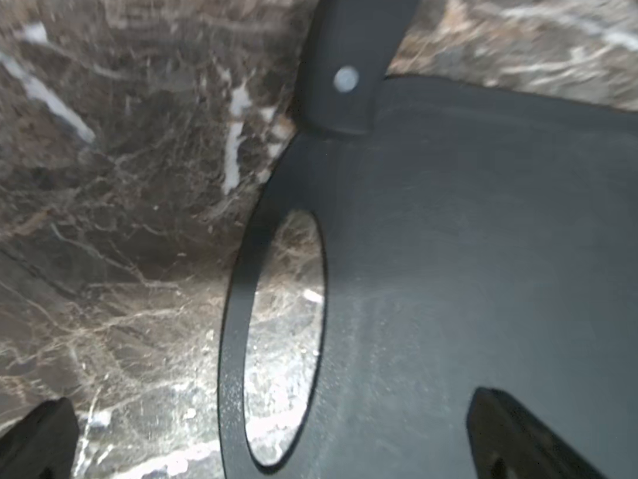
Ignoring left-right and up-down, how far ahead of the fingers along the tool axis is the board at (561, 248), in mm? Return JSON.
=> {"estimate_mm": 77}
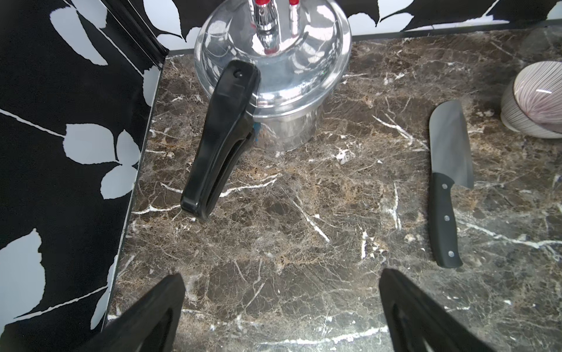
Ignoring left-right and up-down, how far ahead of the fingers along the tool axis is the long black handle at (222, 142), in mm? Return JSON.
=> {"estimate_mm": 133}
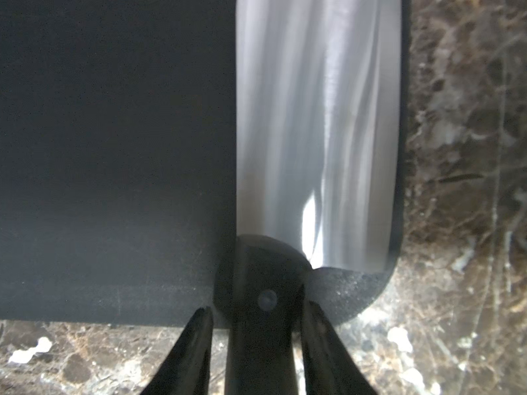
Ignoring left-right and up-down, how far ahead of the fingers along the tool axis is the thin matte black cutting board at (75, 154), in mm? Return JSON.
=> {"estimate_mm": 44}
